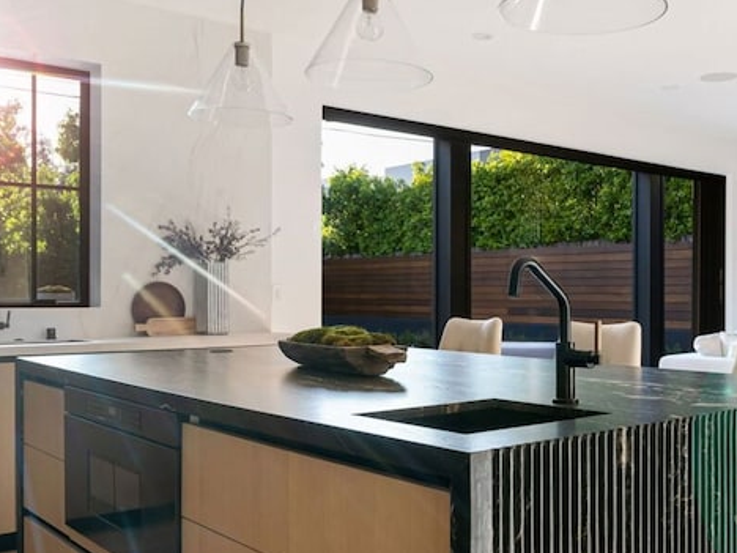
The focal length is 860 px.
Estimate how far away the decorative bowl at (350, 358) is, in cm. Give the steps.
Endpoints: (278, 347), (407, 355)
Real size ≈ 32.3 cm
Size in pixels = √((407 − 278)² + (355 − 347)²) = 129 px
Distance from the camera = focal length × real size / size in pixels = 860 × 32.3 / 129 = 215.3 cm
